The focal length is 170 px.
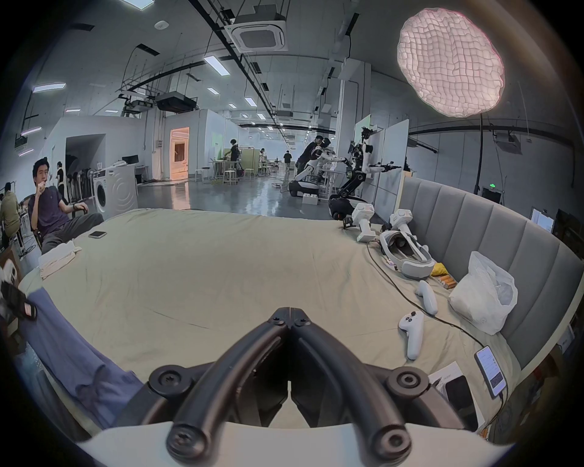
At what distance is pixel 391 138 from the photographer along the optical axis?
2.416 m

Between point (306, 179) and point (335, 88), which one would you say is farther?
point (335, 88)

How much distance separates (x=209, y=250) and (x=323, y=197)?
11.664ft

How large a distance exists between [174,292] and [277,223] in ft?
2.068

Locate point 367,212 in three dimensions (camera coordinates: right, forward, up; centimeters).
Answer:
(37.0, 79.6, 10.7)

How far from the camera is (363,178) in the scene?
246.2 cm

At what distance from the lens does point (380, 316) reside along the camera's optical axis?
0.370 m

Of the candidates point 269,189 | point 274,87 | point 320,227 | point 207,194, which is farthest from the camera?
point 274,87

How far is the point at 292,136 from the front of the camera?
19.548ft

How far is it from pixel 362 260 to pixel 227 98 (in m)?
7.791

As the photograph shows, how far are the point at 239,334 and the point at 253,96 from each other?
25.352 ft

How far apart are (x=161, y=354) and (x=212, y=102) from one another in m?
8.155

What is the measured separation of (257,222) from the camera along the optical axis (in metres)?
0.898

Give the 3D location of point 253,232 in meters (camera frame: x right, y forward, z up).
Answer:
(-0.178, 0.781, 0.008)

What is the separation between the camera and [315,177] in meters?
4.118

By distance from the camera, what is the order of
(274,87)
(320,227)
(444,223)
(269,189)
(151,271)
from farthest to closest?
(274,87)
(269,189)
(320,227)
(444,223)
(151,271)

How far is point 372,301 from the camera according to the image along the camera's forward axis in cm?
42.1

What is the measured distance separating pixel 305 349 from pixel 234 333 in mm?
305

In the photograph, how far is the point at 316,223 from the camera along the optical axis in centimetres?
96.5

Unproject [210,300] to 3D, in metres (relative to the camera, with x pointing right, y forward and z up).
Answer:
(-0.201, 0.375, -0.163)

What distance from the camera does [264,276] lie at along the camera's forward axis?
0.490 meters

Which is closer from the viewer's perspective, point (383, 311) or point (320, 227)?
point (383, 311)
